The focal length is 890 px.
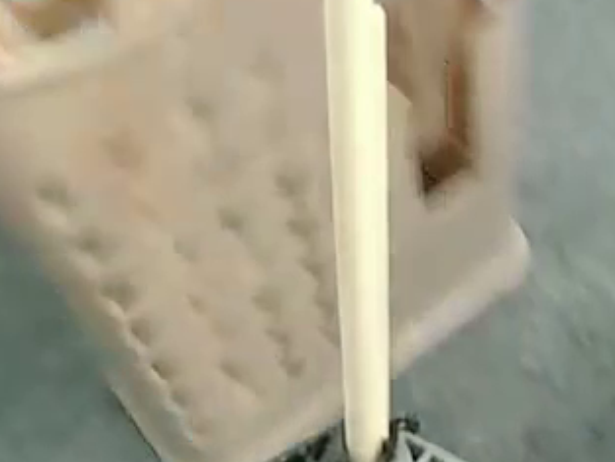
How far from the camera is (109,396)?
0.296m

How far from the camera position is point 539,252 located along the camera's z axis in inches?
11.92

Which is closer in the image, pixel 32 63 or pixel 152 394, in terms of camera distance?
pixel 32 63

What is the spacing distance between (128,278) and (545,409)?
137 millimetres

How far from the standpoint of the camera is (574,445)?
0.253 m

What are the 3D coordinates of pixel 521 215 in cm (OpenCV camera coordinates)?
(7.7, -0.6, 31.5)

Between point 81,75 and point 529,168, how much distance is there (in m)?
0.208

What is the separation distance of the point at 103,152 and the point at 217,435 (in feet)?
0.353

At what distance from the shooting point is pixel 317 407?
0.273 metres

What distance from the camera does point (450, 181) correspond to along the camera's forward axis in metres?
0.252

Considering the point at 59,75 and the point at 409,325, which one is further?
the point at 409,325

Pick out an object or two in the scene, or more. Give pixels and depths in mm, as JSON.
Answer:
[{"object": "basket", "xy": [148, 221], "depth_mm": 189}]

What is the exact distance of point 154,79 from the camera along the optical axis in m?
0.170

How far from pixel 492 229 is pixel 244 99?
0.394ft

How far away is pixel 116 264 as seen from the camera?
19.0cm

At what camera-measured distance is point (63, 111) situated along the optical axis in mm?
162

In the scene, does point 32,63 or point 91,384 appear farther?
point 91,384

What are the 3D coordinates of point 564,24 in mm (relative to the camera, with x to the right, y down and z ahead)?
(108, -87, 376)
